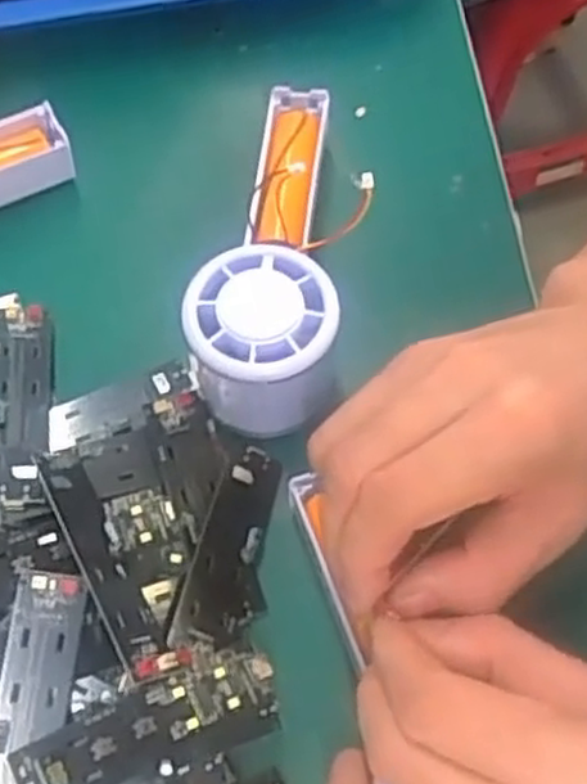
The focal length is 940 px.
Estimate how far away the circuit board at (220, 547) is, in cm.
36.0
